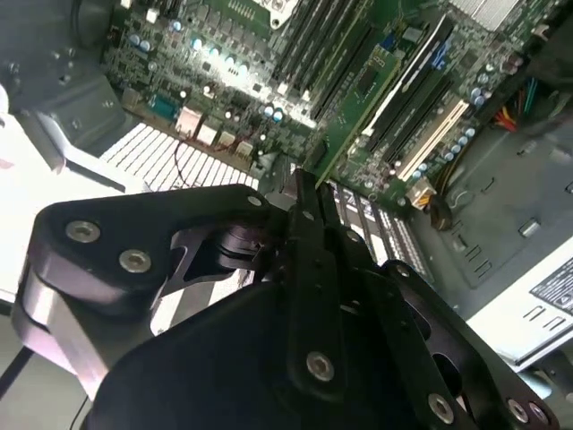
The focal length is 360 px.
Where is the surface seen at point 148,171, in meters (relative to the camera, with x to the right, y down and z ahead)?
(-0.096, -0.029, 0.248)

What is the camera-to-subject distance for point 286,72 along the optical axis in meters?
0.300

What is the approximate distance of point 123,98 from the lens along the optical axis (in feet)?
0.978

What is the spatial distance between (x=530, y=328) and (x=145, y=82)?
0.366 metres

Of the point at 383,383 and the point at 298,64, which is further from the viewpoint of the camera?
the point at 298,64

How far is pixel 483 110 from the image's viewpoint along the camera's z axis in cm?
30.7

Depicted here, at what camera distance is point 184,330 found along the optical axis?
66 millimetres

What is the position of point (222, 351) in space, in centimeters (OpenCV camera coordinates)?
(-1.2, 2.6, 6.5)

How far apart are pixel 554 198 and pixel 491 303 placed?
82 mm

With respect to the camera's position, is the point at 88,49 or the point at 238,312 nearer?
the point at 238,312

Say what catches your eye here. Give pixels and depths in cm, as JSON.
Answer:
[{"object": "ram", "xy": [359, 103], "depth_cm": 15.6}]

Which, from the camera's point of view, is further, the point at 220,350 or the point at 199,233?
the point at 199,233

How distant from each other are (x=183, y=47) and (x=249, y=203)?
0.243 metres

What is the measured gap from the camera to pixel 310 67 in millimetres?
300

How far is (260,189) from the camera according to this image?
31.0 centimetres

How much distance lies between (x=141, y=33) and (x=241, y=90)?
0.093m

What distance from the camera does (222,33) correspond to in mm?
290

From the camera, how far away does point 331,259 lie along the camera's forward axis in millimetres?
98
